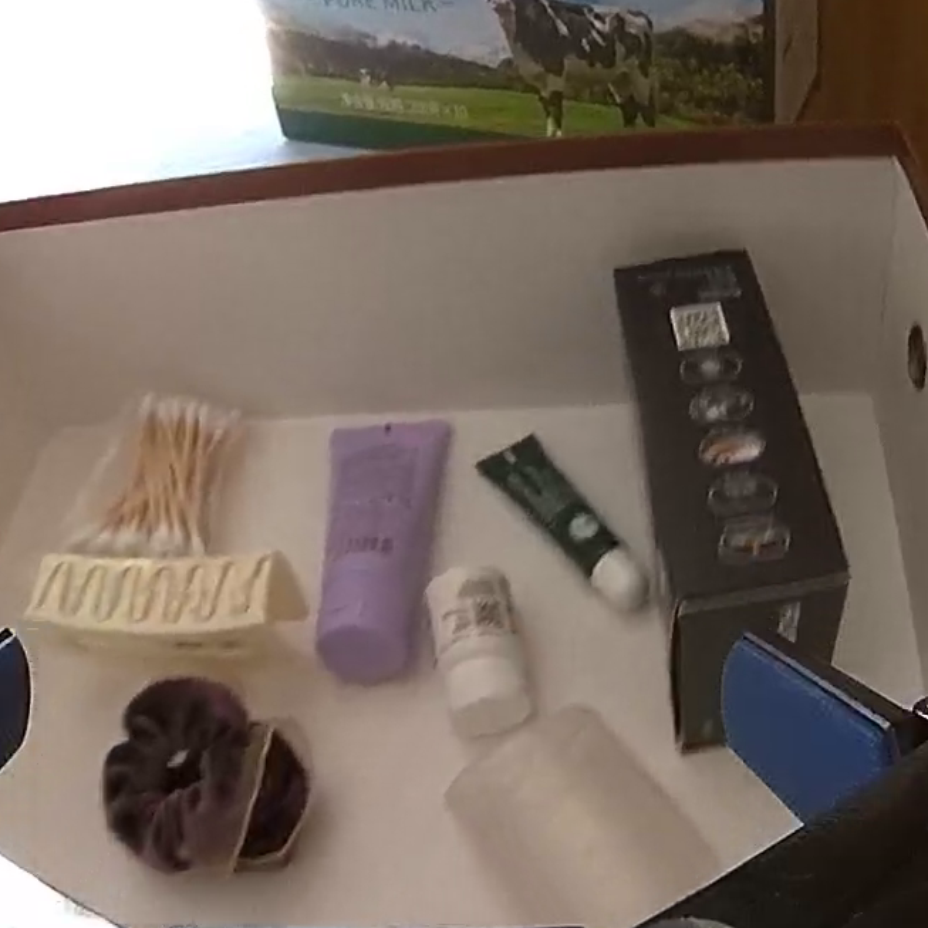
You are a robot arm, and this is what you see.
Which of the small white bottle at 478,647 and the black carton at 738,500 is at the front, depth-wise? The black carton
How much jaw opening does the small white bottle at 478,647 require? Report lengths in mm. 26 millimeters
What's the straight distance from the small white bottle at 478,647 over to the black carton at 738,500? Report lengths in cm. 9.3 centimeters
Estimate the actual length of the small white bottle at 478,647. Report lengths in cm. 5.3 centimeters
